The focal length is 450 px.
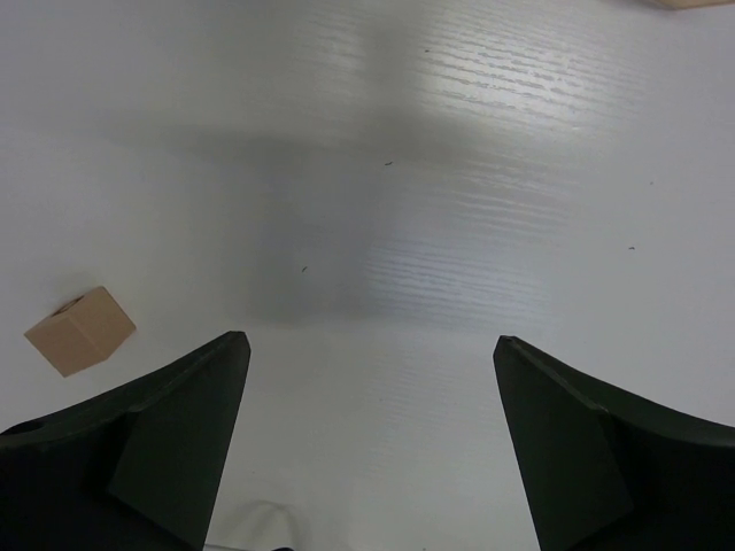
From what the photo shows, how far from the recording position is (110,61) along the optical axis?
0.189 metres

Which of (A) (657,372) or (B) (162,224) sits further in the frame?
(A) (657,372)

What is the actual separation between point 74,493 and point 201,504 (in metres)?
0.053

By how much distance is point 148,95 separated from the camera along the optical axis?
0.637 feet

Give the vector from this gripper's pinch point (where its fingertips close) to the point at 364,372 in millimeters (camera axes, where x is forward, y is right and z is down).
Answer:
(107, -4, 30)

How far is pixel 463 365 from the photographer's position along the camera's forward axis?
25.2 cm

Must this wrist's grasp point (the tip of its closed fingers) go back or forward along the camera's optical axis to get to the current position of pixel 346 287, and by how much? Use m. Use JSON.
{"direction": "forward", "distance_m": 0.084}

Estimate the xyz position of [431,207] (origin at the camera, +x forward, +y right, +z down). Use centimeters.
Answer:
(21.2, 2.6, -3.5)

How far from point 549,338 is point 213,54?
0.692 feet

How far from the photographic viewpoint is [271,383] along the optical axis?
0.262 meters

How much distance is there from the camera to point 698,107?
189 mm

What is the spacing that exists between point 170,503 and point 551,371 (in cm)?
8.9

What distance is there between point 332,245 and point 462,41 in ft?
0.345

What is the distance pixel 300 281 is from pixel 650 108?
0.177m

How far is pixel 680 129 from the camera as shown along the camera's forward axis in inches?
7.58

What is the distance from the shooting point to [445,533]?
316 millimetres

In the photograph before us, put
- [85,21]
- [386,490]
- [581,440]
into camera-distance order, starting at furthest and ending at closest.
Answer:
1. [386,490]
2. [85,21]
3. [581,440]

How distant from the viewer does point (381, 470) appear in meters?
0.290

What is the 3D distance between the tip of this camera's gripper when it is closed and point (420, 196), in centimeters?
8.9

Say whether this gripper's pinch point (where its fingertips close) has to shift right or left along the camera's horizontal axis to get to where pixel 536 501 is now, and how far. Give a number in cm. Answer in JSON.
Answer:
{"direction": "right", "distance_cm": 4.3}

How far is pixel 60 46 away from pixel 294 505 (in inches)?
11.45

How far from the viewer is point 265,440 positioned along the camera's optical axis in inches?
11.13

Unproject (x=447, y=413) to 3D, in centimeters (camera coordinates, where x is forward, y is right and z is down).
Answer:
(26.7, 4.2, 7.9)

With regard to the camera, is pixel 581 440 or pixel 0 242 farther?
pixel 0 242

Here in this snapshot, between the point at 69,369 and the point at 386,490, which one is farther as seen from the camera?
the point at 386,490

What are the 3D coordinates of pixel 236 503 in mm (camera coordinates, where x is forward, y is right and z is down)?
(311, -97, 154)

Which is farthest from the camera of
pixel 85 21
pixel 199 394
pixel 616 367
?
pixel 616 367
